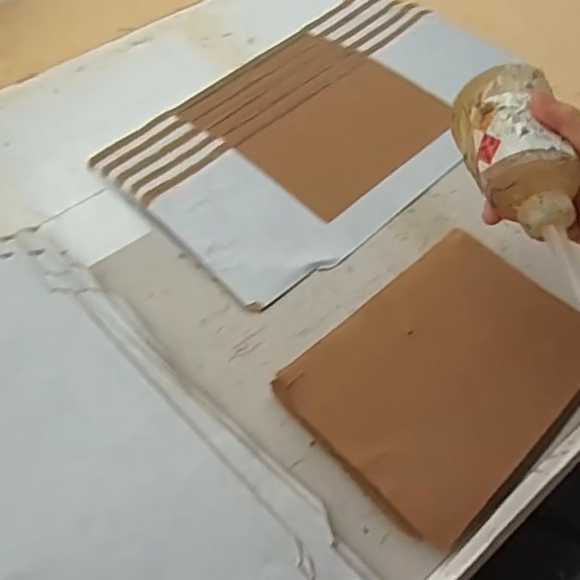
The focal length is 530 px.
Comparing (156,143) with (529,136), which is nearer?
(529,136)

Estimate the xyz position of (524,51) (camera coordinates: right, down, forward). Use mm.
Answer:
(272, -277, 617)

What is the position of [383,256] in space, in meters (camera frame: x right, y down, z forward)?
(0.083, -0.029, 0.469)

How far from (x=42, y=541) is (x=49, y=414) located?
3.40 inches

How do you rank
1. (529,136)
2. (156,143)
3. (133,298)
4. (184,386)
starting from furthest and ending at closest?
(156,143) > (133,298) > (184,386) > (529,136)

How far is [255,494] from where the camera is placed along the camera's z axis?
1.168 ft

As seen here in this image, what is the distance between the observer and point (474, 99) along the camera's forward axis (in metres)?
0.35

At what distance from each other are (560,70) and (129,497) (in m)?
0.61

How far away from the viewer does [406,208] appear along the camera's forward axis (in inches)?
19.54

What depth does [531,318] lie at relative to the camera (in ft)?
1.34

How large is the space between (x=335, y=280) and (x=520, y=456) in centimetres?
19.8

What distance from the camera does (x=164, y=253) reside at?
0.49m

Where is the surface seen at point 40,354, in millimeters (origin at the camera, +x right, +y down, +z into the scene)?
(-194, 50, 416)

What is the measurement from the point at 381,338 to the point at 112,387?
20.6 centimetres

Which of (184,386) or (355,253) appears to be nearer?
(184,386)

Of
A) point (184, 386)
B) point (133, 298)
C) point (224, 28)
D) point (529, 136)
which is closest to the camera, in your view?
point (529, 136)

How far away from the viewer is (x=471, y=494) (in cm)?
34.2

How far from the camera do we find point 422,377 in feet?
1.28

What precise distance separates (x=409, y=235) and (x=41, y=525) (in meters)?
0.36

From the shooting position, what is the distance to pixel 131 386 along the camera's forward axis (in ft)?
1.31

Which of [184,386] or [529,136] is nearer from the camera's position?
[529,136]

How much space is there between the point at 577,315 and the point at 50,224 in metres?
0.46

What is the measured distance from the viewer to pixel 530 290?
1.373 ft
